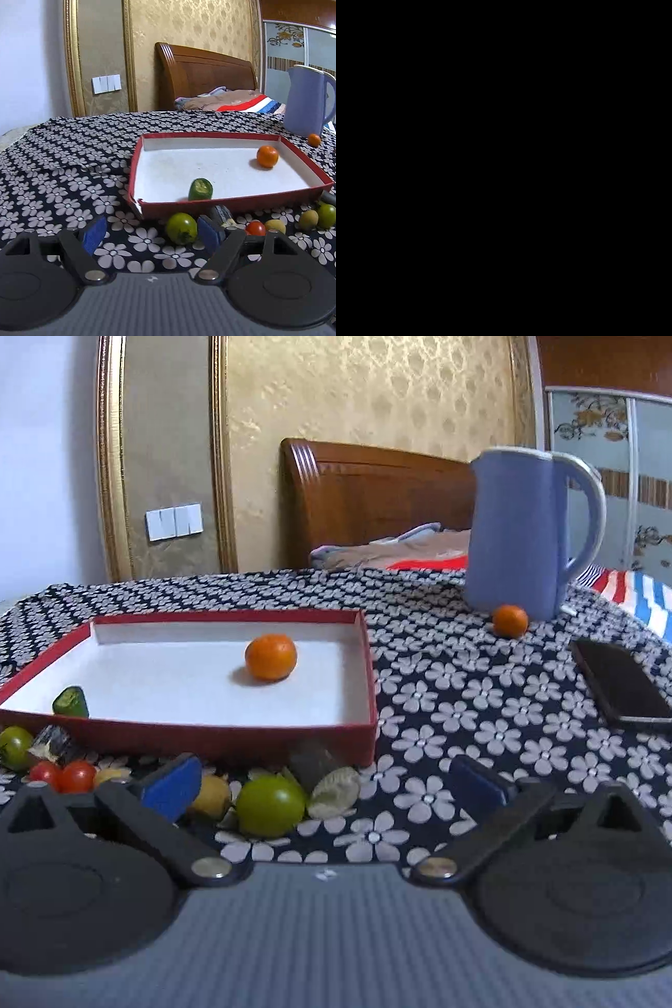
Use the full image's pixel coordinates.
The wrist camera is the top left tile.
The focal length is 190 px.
> How far from the camera would you say the orange tangerine @ (267, 156) is in cm?
about 31.7 centimetres
> which is deeper the tall blue jug @ (309, 101) or the flowered cloth @ (50, 181)
the tall blue jug
> In this picture, how far from the camera is the red-walled tray @ (231, 201) in cm?
about 21.4 centimetres
> i need the depth for the point at (126, 40)
(in cm)
about 92.1 centimetres
> Any idea how far the tall blue jug @ (309, 101) is from the red-walled tray @ (231, 201) in cm?
about 52.1 centimetres
> 100 centimetres — is the point at (315, 138) closer than that to the camera? Yes or no?
yes
> Guess how far the point at (227, 99) is from the lens. (in cm)
about 136.9 centimetres
